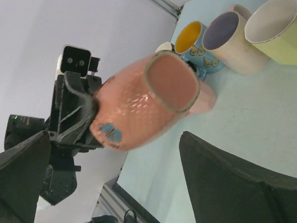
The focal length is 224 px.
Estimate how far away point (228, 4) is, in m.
0.615
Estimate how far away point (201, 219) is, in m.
0.110
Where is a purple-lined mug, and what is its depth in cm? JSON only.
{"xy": [234, 38], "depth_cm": 40.4}
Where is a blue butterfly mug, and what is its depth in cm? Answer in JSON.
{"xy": [192, 45], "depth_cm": 49.9}
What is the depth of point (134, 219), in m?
0.606
